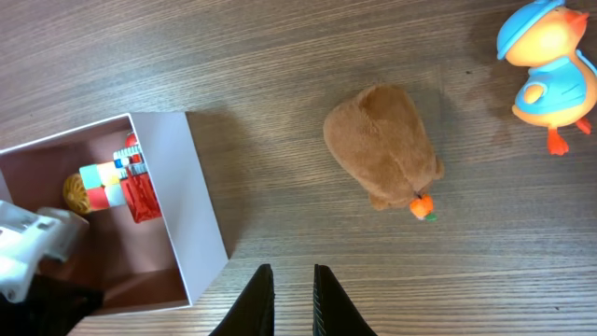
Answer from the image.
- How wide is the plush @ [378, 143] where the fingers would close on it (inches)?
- 2.6 in.
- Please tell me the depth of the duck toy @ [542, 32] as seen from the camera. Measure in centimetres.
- 23.2 cm.
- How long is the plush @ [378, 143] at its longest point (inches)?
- 4.8 in.
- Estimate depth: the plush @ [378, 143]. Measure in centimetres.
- 23.3 cm.
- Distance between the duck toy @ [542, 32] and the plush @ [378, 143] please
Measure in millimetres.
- 153 mm.
